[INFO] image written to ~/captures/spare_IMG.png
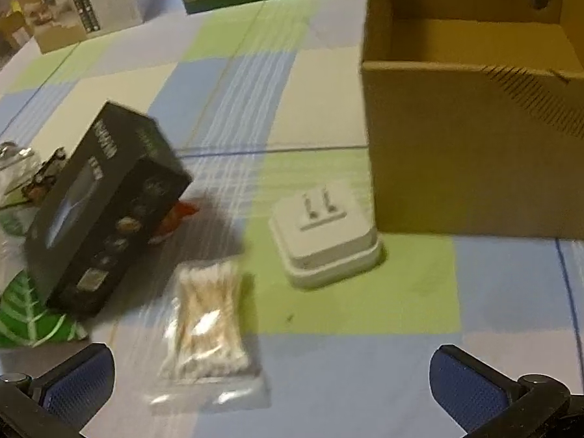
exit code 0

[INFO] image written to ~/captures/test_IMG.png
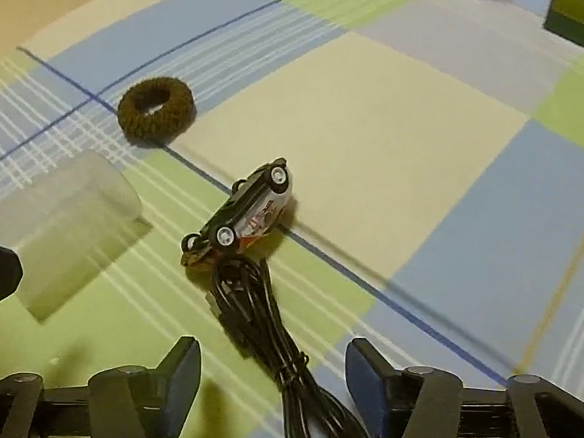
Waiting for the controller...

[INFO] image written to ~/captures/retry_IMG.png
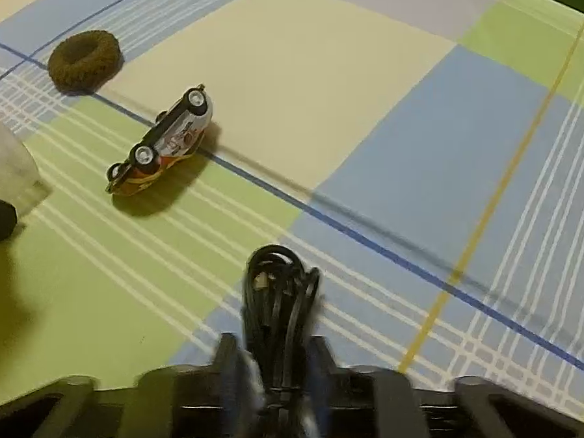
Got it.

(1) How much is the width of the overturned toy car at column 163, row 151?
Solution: Approx. 0.019 m.
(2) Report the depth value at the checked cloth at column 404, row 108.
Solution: Approx. 0.251 m.
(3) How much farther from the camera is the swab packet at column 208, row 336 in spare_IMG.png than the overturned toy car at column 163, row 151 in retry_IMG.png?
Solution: 0.084 m.
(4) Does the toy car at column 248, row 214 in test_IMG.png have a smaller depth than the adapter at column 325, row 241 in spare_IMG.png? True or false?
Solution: True.
